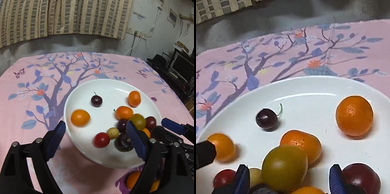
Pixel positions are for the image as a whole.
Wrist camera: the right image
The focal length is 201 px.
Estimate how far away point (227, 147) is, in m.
0.234
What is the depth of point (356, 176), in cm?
15.0
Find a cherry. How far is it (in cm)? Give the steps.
Pixel: (267, 119)
Opposite edges: (267, 108), (272, 130)
Apparent size = √((272 - 267)² + (130 - 108)²) = 23 px
Real size ≈ 3.0 cm
Depth = focal length · real size / apparent size = 201 · 3.0 / 23 = 26.2 cm
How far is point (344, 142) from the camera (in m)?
0.227
